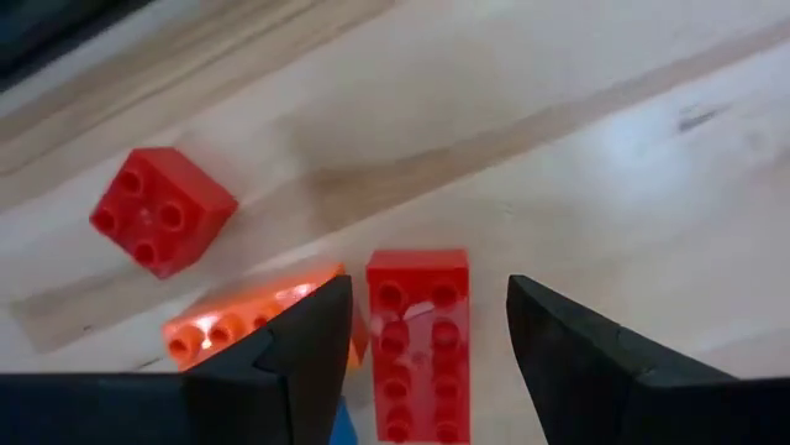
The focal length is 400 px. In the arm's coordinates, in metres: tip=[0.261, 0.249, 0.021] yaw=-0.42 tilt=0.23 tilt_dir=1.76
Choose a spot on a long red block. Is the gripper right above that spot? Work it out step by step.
Long red block: pixel (419, 340)
Where the gripper would land: (434, 292)
Offset right in the picture ≈ -0.004 m
Offset up in the picture ≈ -0.015 m
Picture right, in the arm's axes = (cos(yaw), sin(yaw)) = (cos(-0.42), sin(-0.42)) = (0.913, -0.408)
Picture up, in the arm's axes = (-sin(yaw), cos(yaw)) = (0.408, 0.913)
Move = offset right * picture right + offset up * picture up = -0.004 * (0.913, -0.408) + (-0.015) * (0.408, 0.913) = (-0.010, -0.012) m
Goal = tip + move = (0.261, 0.249) + (-0.010, -0.012) = (0.251, 0.237) m
Distance to move = sqrt((-0.010)^2 + (-0.012)^2) = 0.016 m
Lined up (within 0.02 m)? 0.016 < 0.02, so yes
